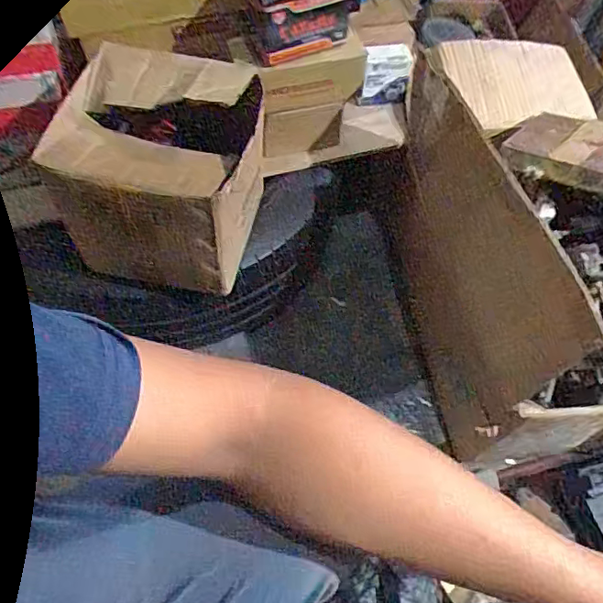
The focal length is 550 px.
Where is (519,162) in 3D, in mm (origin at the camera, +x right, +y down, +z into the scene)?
(314, -200, 791)

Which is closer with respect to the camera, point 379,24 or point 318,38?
point 318,38

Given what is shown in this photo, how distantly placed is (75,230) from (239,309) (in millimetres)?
251

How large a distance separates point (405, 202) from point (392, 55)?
23.6 cm

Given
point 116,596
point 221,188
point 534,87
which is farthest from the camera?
point 534,87

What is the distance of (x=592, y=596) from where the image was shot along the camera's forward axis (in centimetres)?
29.7

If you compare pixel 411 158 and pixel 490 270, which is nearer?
pixel 490 270

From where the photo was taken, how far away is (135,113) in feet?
2.02

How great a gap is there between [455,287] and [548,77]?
484 millimetres

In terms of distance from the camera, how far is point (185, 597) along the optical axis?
37.6 centimetres

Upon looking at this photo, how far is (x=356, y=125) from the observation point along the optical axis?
2.985 feet

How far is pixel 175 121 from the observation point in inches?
23.78

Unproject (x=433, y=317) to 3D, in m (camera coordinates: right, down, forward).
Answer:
(0.194, 0.024, 0.810)

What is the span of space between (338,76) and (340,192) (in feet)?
0.54

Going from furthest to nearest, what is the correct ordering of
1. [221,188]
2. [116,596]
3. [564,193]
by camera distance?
[564,193] > [221,188] > [116,596]

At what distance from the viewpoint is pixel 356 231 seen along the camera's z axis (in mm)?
832

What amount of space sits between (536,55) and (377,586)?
0.88 m

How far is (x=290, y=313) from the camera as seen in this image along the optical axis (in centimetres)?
82.0

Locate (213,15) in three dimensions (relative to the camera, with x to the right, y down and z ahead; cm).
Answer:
(-11.5, -37.5, 71.9)

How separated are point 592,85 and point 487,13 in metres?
0.26

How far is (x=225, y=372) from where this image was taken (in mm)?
331

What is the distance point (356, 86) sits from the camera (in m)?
0.80
